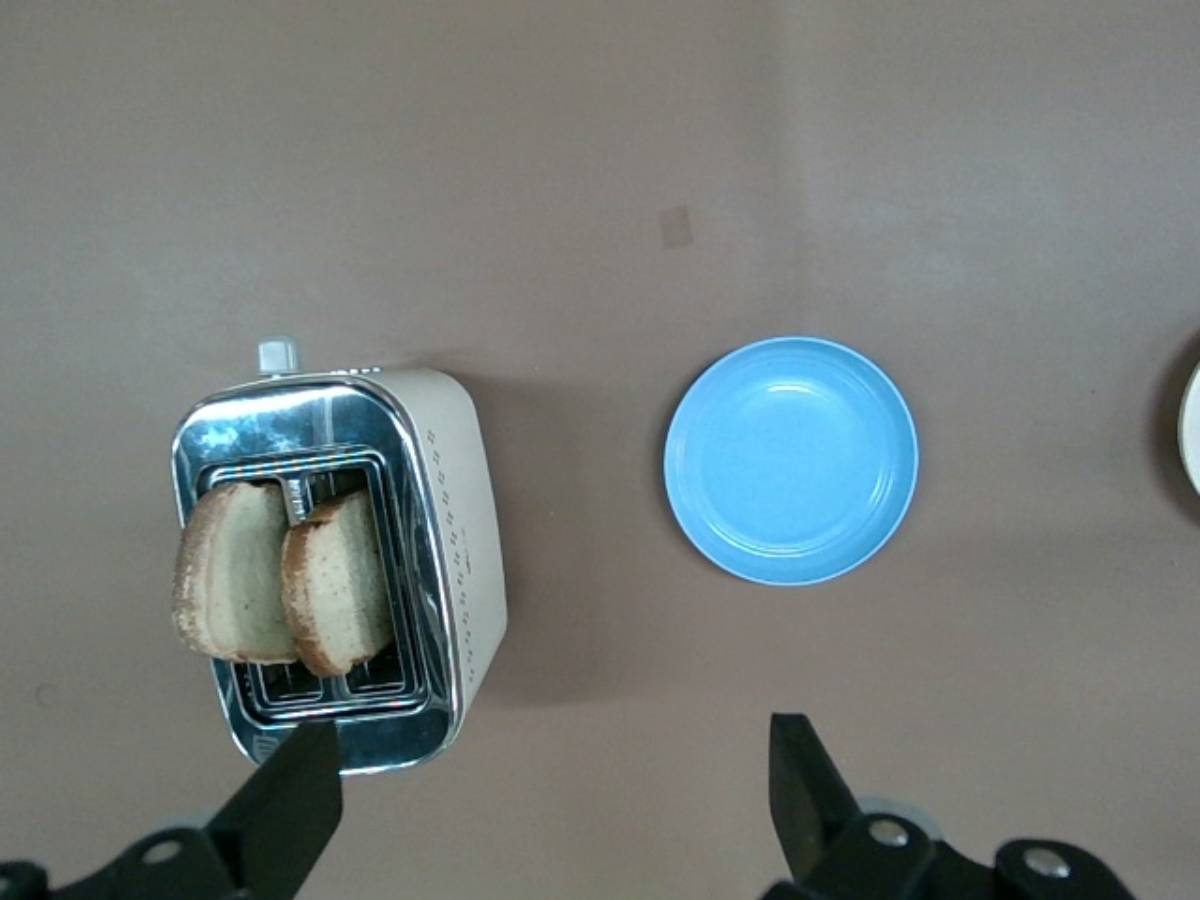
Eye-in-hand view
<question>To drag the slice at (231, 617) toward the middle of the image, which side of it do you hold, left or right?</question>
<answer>right</answer>
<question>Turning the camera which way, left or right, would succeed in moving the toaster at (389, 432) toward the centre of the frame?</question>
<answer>left</answer>
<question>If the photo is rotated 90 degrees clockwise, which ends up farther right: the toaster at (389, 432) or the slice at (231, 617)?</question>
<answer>the toaster</answer>
